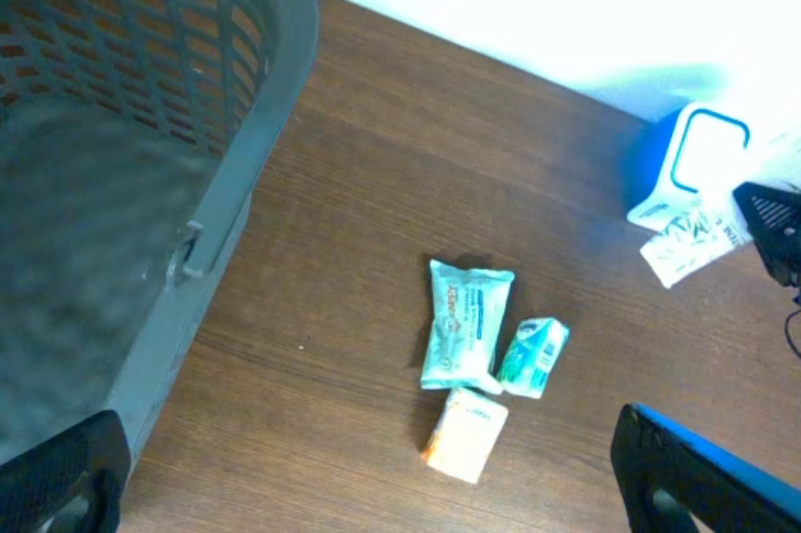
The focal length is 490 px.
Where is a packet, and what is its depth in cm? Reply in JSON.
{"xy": [471, 291], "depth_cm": 49.1}
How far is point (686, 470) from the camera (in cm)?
7.4
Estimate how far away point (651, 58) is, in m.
0.52
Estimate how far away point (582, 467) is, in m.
0.50
